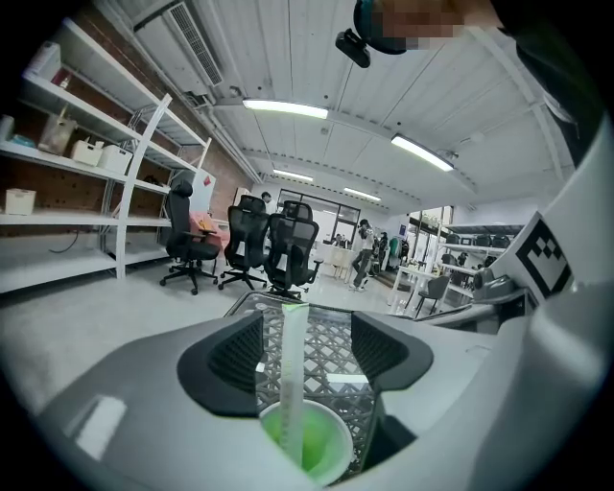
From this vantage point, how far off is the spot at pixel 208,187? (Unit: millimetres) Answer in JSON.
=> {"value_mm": 2180}
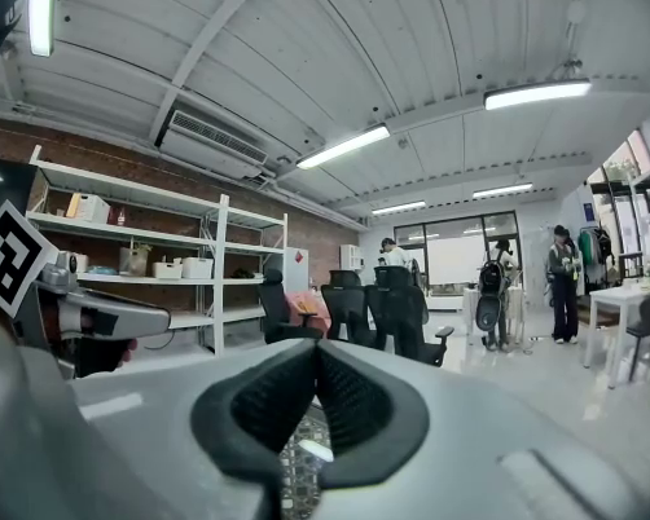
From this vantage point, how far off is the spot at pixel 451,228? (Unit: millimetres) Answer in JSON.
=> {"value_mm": 4396}
